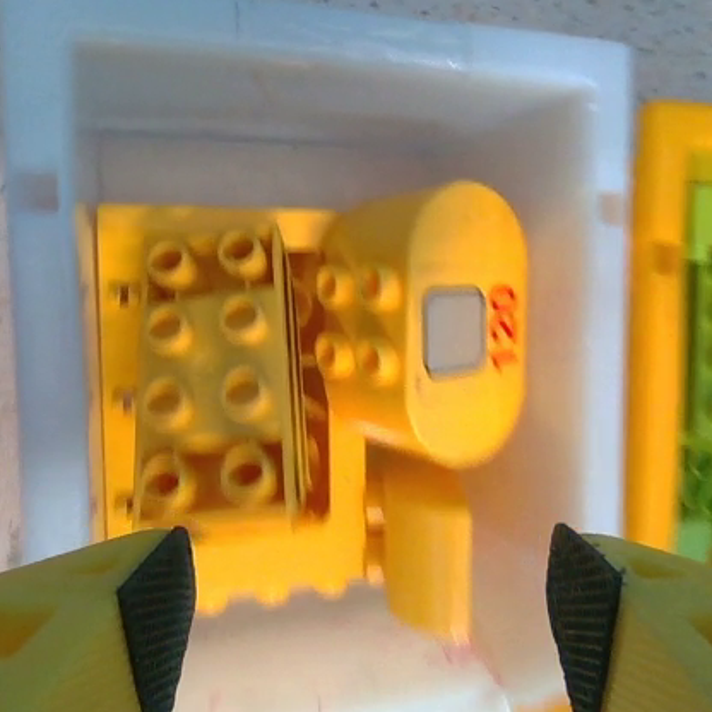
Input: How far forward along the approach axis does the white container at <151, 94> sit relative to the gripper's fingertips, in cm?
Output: Around 8 cm forward.
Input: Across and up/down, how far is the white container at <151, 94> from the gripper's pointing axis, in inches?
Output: You'd move 2 in left and 2 in up.
